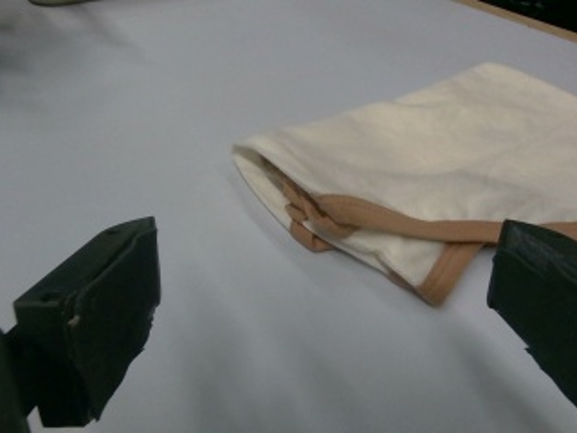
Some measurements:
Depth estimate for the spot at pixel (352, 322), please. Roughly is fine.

roughly 151 mm

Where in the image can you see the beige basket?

not found

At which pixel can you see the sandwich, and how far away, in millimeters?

not visible

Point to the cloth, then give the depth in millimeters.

(480, 181), 195 mm

